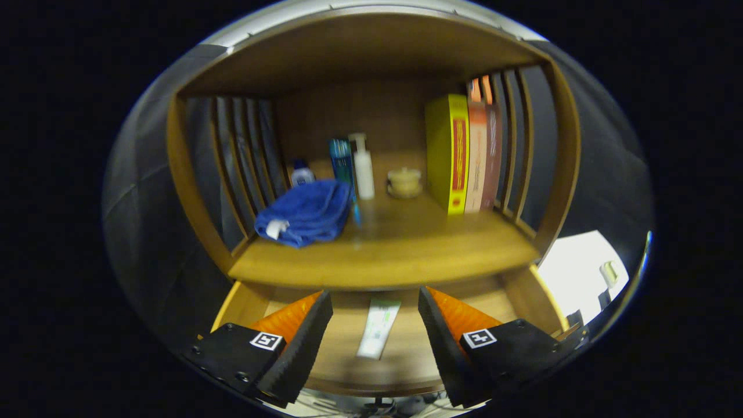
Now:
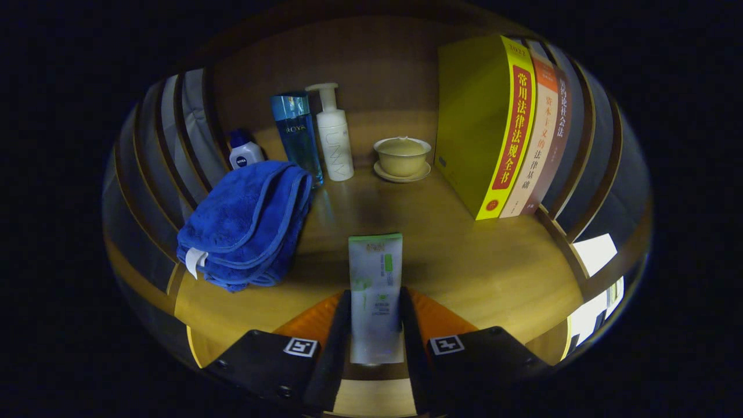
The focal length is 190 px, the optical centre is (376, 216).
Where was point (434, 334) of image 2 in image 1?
on the gripper
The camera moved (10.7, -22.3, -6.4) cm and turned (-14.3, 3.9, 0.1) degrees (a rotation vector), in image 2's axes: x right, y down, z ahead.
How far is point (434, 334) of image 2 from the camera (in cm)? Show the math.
In image 1: it moves with the camera, so can't triangulate
Depth by eye ≈ 7.1 cm
